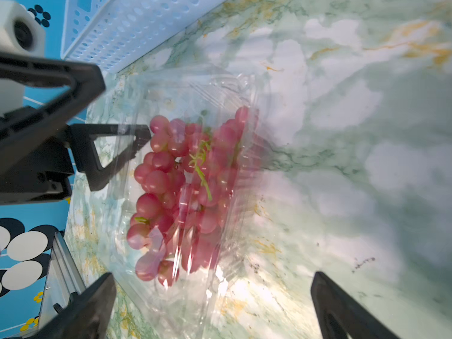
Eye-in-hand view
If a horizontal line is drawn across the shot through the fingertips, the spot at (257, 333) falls below it.
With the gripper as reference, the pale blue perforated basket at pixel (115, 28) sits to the left.
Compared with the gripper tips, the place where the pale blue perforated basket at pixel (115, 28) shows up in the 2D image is higher.
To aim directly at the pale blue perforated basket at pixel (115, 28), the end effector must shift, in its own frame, up.
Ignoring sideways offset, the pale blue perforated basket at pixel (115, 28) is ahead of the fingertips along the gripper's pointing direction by 9.2 inches.
